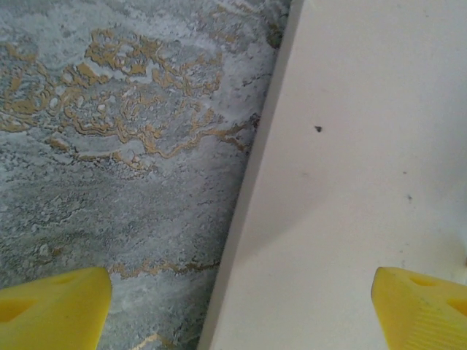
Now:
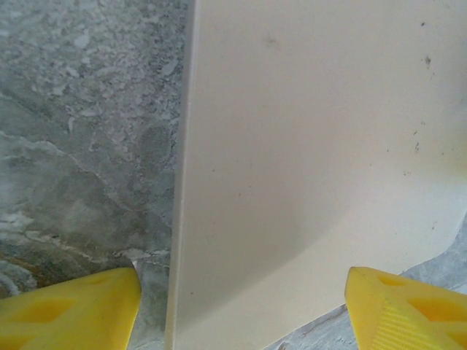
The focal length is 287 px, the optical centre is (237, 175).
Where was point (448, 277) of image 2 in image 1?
out of view
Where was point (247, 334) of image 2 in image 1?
out of view
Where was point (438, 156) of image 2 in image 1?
out of view
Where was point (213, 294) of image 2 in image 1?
out of view
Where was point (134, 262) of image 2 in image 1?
moved
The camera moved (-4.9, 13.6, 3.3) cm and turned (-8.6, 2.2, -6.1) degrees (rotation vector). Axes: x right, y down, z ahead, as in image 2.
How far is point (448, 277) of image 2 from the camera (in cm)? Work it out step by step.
Same point in image 1: out of view, so can't triangulate
Depth by eye: about 24.1 cm
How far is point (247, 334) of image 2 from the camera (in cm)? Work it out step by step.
Same point in image 1: out of view, so can't triangulate
Depth by eye: about 12.0 cm
